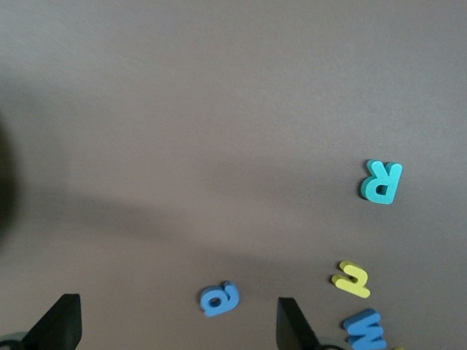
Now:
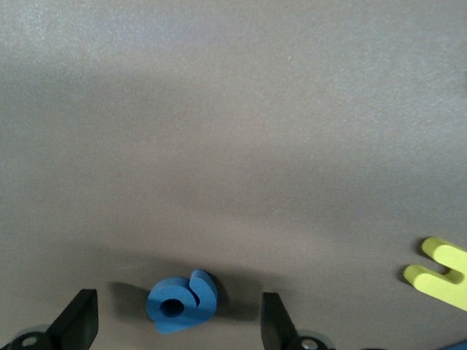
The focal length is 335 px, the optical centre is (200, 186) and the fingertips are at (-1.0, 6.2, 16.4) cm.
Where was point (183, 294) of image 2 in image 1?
[220, 294]
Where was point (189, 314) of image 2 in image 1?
[223, 305]
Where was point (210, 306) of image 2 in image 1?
[235, 300]
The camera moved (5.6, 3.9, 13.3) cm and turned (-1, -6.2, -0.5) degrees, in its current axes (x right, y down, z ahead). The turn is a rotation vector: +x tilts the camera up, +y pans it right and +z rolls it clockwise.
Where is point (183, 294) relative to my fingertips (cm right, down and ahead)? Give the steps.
Same point in image 1: (220, 294)
Lens distortion: small
Corrected for the turn = (220, 294) rotated by (1, 6.2, 0.5) degrees = (256, 289)
Parallax in x = 256 − 183 = 73 px
Pixels from centre = 256 − 200 = 56 px
Depth = (focal length × move right − pixels from centre × move ahead) / parallax = (335 × 5.6 − 56 × 13.3) / 73 = (1876 − 744.8) / 73 = 1131.2 / 73 = 15.5 cm
Right of the camera = (x − centre x) × depth / focal length = (183 − 200) × 15.5 / 335 = -0.8 cm
Down from the camera = (y − centre y) × depth / focal length = (294 − 186) × 15.5 / 335 = 5.0 cm
From the fingertips = (right, down, depth) − fingertips = (-0.8, 5.0, 15.5) − (-1.0, 6.2, 16.4) = (0.2, -1.2, -0.9) cm
Between the fingers? maybe
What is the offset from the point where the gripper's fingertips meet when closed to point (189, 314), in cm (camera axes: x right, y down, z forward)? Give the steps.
Same point in image 1: (223, 305)
Lens distortion: small
Corrected for the turn = (223, 305) rotated by (1, 6.2, 0.5) degrees = (259, 300)
Parallax in x = 259 − 189 = 70 px
Pixels from centre = 259 − 200 = 59 px
Depth = (focal length × move right − pixels from centre × move ahead) / parallax = (335 × 5.6 − 59 × 13.3) / 70 = (1876 − 784.7) / 70 = 1091.3 / 70 = 15.6 cm
Right of the camera = (x − centre x) × depth / focal length = (189 − 200) × 15.6 / 335 = -0.5 cm
Down from the camera = (y − centre y) × depth / focal length = (314 − 186) × 15.6 / 335 = 6.0 cm
From the fingertips = (right, down, depth) − fingertips = (-0.5, 6.0, 15.6) − (-1.0, 6.2, 16.4) = (0.5, -0.2, -0.8) cm
Between the fingers? yes
